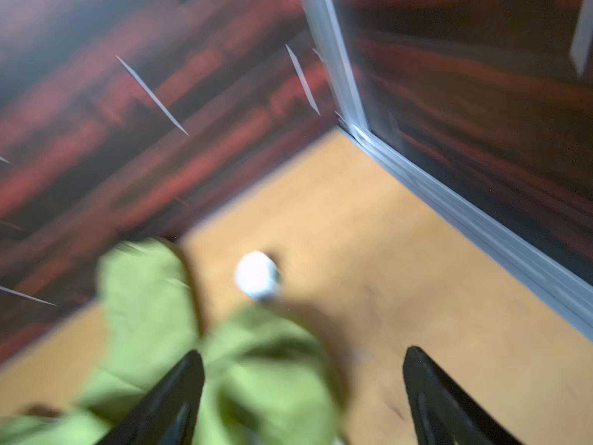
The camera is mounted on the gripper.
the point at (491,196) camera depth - 27.7 cm
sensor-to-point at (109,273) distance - 43.3 cm
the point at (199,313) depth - 37.0 cm
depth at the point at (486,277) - 23.0 cm
